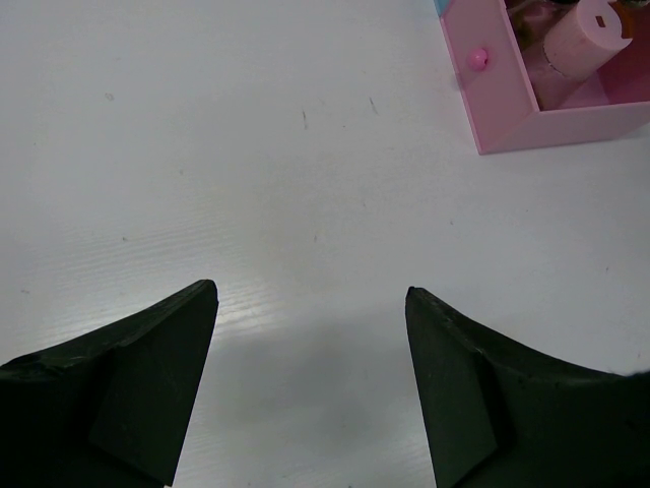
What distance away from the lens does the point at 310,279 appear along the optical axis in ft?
1.009

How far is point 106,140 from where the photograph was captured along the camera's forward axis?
29.9 centimetres

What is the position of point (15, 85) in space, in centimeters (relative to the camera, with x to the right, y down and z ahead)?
(-23.1, -12.1, 29.5)

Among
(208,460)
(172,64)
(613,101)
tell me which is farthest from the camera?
(613,101)

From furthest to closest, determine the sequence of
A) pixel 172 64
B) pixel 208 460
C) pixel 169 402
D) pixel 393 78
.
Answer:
1. pixel 393 78
2. pixel 172 64
3. pixel 208 460
4. pixel 169 402

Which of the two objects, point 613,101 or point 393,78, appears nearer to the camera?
point 393,78

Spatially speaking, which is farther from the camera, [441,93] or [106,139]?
[441,93]

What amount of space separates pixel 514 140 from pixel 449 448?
0.315 metres

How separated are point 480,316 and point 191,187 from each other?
25.5 centimetres

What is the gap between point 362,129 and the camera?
1.133 feet

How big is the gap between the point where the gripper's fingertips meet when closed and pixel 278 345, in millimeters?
155

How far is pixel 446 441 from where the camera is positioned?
3.93 inches

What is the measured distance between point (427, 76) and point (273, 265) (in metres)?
0.230

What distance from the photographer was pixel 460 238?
0.341 meters

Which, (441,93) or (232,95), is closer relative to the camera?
(232,95)

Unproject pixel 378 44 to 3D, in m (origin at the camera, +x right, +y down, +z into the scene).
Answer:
(0.050, -0.189, 0.369)

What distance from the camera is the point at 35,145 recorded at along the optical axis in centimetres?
28.8

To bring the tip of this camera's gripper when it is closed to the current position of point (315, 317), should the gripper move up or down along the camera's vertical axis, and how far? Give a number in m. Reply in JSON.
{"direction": "down", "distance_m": 0.036}

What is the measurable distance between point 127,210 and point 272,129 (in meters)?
0.129

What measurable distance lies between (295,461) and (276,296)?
0.380 feet

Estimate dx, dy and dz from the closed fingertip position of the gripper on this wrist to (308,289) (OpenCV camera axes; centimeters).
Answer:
(-0.7, 1.5, 15.6)

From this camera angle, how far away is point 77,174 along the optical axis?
0.290m

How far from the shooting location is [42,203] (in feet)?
0.920

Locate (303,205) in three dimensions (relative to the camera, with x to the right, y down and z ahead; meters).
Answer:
(-0.017, -0.033, 0.319)

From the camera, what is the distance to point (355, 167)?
0.336 metres

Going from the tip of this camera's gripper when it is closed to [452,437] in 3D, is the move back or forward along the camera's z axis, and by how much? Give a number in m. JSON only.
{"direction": "back", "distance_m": 0.054}

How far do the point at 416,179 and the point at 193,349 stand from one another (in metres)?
0.267
